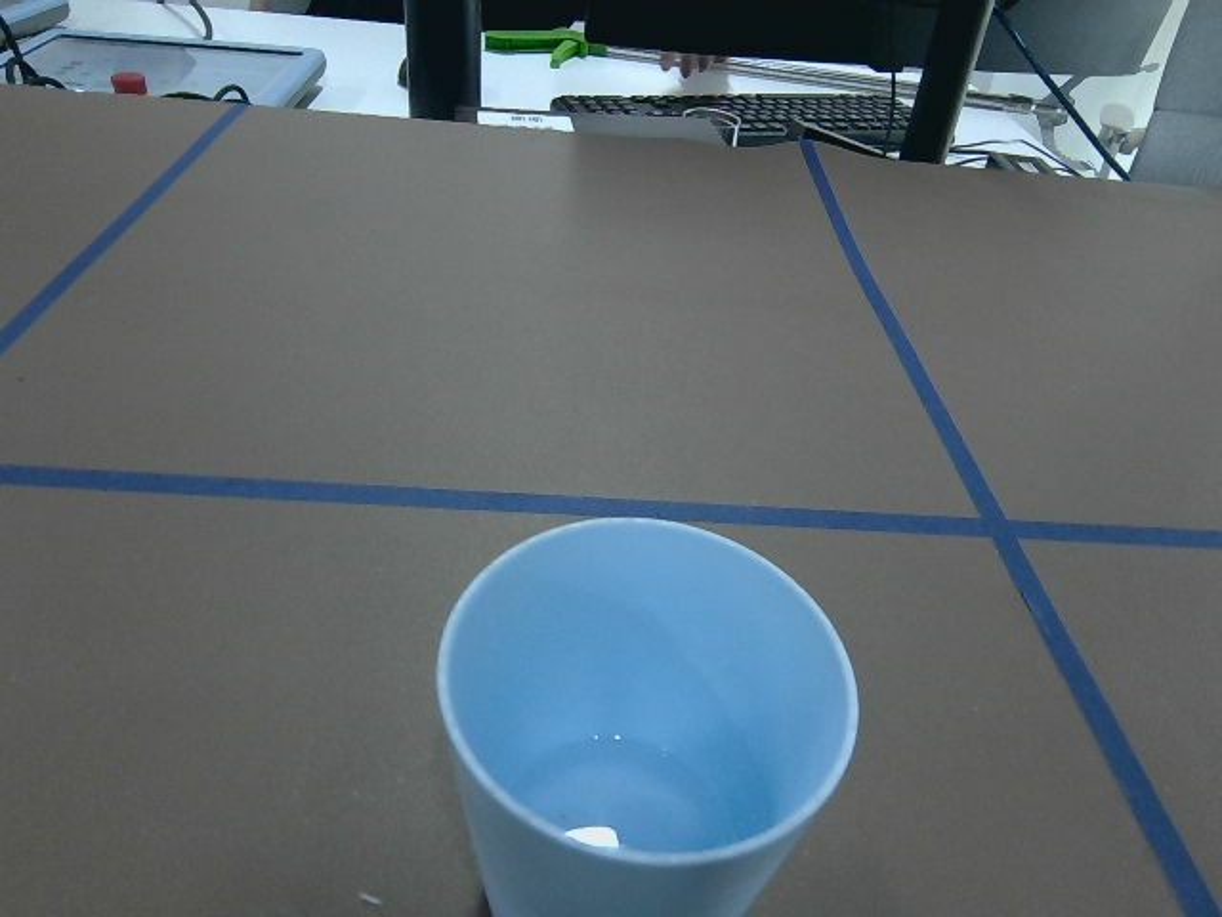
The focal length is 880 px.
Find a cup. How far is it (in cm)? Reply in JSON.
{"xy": [646, 692], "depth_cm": 21.7}
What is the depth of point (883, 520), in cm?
32.7
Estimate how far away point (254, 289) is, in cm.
41.4
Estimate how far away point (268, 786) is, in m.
0.22
